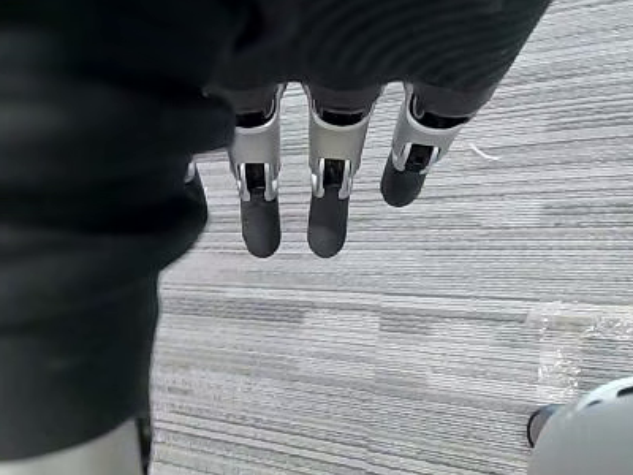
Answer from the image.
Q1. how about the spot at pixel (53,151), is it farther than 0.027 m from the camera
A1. yep

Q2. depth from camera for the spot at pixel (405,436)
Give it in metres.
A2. I'd say 0.508 m.

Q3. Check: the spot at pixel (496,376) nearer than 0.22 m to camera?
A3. nope

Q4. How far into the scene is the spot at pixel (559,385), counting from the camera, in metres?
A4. About 0.464 m from the camera.

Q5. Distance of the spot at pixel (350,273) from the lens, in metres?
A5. Its depth is about 0.580 m.

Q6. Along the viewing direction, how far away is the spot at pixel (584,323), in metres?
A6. About 0.469 m from the camera.

